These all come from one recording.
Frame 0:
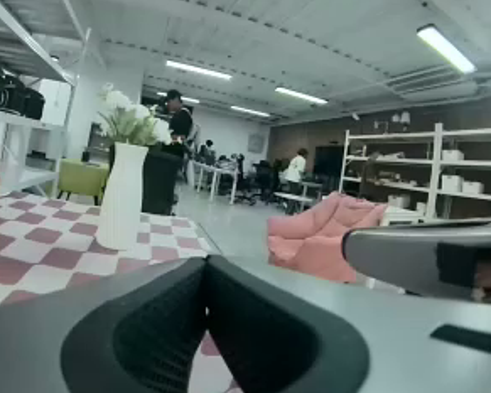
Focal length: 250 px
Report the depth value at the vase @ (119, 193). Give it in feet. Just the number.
1.7
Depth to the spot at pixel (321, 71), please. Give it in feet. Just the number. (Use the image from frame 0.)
13.7
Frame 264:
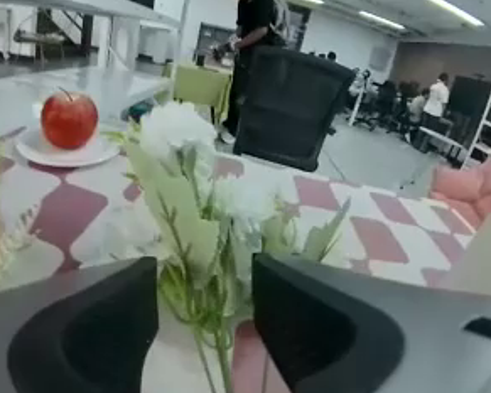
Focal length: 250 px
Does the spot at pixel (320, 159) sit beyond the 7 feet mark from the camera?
yes
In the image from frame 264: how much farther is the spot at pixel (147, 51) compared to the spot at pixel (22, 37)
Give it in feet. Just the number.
10.4
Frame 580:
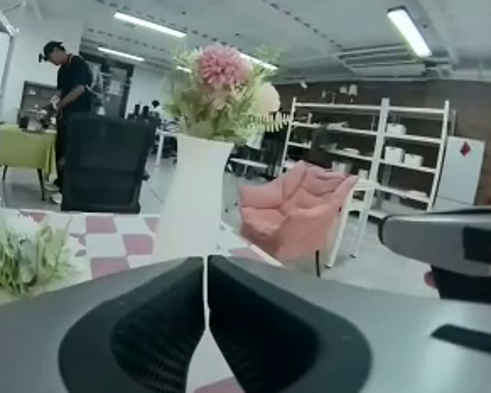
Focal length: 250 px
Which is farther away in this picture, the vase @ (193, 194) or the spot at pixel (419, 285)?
spot at pixel (419, 285)
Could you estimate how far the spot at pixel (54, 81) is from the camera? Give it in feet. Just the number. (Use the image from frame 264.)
2.9
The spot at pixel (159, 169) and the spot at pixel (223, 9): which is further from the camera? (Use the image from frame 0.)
spot at pixel (223, 9)
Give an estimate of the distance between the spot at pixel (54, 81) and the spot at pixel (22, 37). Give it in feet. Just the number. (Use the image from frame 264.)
3.4
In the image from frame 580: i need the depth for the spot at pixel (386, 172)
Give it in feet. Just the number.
13.9
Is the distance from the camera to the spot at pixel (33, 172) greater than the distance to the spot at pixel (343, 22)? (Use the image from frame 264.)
no
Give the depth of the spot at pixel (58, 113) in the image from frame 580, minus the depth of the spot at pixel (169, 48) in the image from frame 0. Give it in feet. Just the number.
-6.3
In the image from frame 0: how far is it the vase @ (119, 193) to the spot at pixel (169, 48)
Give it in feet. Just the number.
14.4
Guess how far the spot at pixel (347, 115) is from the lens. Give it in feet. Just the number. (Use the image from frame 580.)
15.0
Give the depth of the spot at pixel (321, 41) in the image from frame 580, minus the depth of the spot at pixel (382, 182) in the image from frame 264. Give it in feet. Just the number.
3.4
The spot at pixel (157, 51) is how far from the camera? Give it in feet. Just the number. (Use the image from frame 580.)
15.1
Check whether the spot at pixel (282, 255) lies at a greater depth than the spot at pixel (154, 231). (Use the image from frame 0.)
yes
